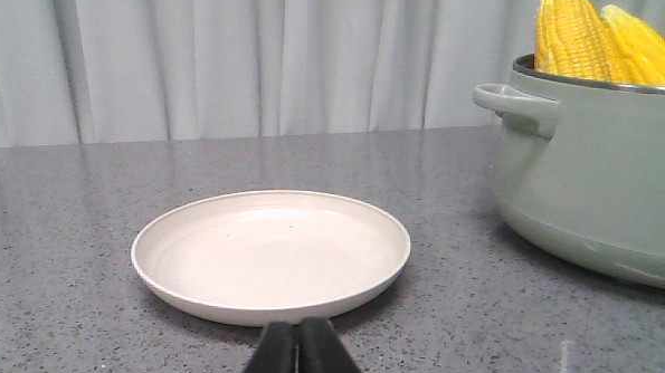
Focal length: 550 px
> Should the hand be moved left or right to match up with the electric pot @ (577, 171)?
Right.
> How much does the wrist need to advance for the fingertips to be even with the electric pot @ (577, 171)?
Approx. 24.4 centimeters.
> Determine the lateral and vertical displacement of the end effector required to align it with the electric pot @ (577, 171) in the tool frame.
18.7 centimeters to the right, 3.2 centimeters down.
